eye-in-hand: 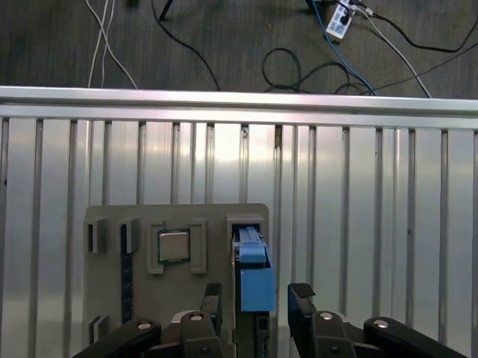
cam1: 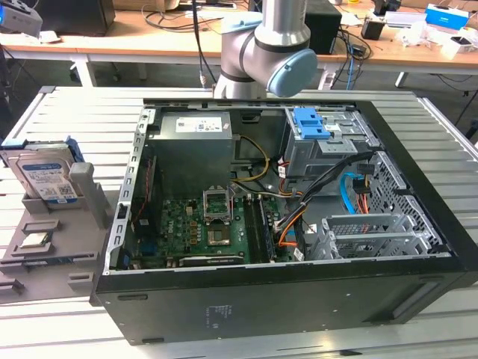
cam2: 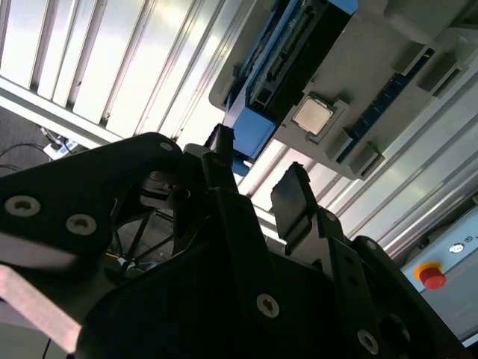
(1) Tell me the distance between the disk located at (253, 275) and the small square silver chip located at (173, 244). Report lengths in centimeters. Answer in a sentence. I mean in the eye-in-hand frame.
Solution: The distance of the disk located at (253, 275) from the small square silver chip located at (173, 244) is about 16.2 cm.
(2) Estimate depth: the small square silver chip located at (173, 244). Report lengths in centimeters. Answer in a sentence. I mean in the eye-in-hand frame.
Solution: From the lens, the small square silver chip located at (173, 244) is about 32.6 cm away.
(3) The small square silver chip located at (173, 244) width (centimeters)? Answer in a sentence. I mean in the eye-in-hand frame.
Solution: The true width of the small square silver chip located at (173, 244) is 3.2 cm.
